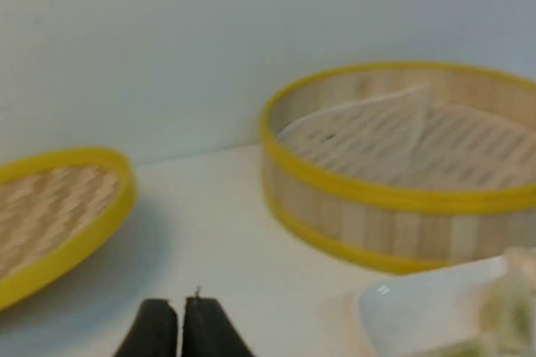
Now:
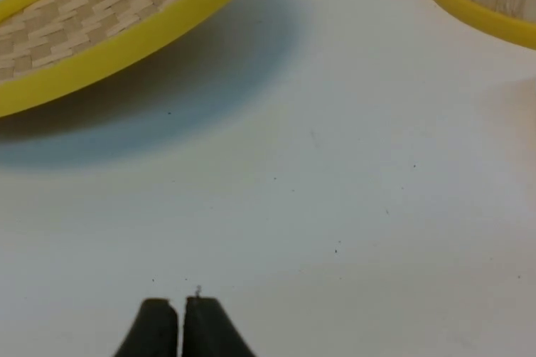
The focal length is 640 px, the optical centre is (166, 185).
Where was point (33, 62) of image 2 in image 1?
out of view
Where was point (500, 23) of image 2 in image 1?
[324, 243]
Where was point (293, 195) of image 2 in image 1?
out of view
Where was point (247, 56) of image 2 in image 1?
[125, 267]
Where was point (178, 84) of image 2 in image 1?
[63, 295]
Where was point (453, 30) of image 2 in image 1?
[291, 245]
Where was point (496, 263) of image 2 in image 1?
out of view
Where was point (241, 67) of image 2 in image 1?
[119, 278]
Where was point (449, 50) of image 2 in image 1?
[288, 265]
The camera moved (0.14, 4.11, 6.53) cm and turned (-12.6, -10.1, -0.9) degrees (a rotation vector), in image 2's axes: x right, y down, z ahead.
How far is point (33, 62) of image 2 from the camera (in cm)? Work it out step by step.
Match in image 1: out of view, so can't triangulate
Depth ≈ 41.3 cm
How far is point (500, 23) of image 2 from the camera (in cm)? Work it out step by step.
Match in image 1: (324, 243)
Lens distortion: small
Without the rotation = (324, 243) rotated by (12.6, 10.1, 0.9) degrees = (452, 104)
Parallax in y = 104 − 23 = 81 px
Pixels from centre = 104 − 185 = -81 px
Depth = (focal length × move down − pixels from centre × move ahead) ÷ parallax = (640 × 4.11 − (-81) × 6.53) ÷ 81 = (2630.4 − (-528.93)) ÷ 81 = 3159.33 ÷ 81 = 39.0 cm
